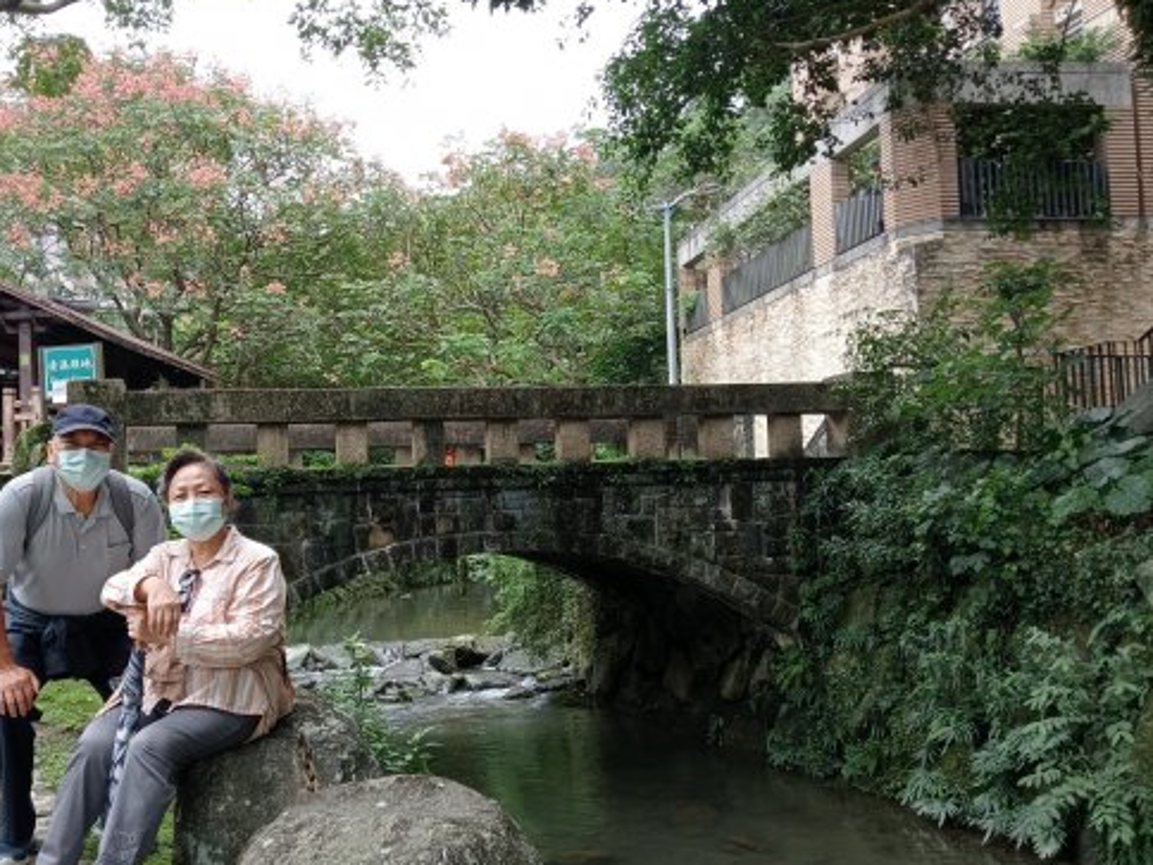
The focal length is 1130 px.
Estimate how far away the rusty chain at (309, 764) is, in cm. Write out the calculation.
Opposite edges: (303, 739), (314, 791)
Real size ≈ 19.3 cm
Size in the image = sqrt((314 - 303)^2 + (791 - 739)^2) = 53 px
Depth = focal length * real size / size in the image = 1130 * 19.3 / 53 = 411.5 cm
